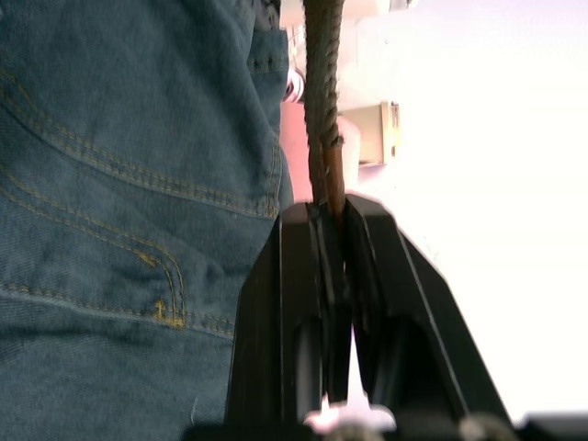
Query: Give me the range from the camera to point column 432, row 289.
Result: 6.4 centimetres
Query: Give me the range from the camera to point column 403, row 96.
Result: 76.1 centimetres
Query: Give me the range from the camera to point column 54, row 424.
Result: 13.9 centimetres
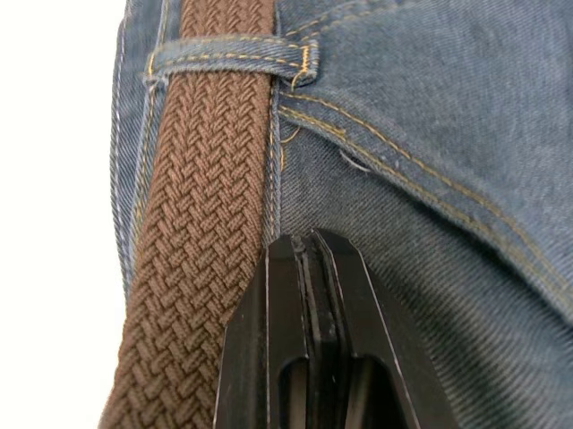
Query: Give me the range from the camera to the belt @ column 207, row 232.
Result: 9.1 centimetres
Query: Give me the range from the camera to point column 214, row 233.
Result: 9.1 centimetres
Query: Give me the range from the camera to point column 253, row 91.
Result: 10.7 centimetres
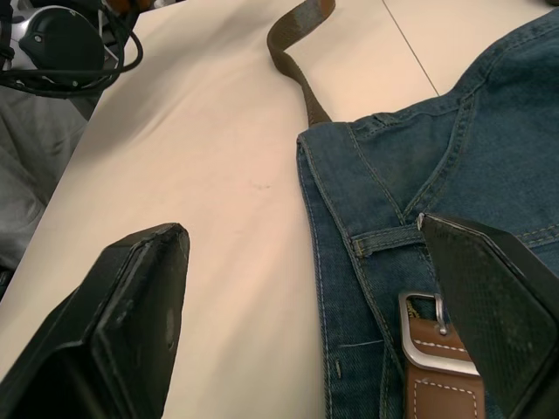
Query: Give me the range from the camera to the small silver rectangular buckle @ column 405, row 327.
Result: 14.9 centimetres
Query: Give me the range from the camera to point column 310, row 162.
Result: 24.1 centimetres
Query: Give me the range from the camera to point column 546, row 147.
Result: 21.7 centimetres
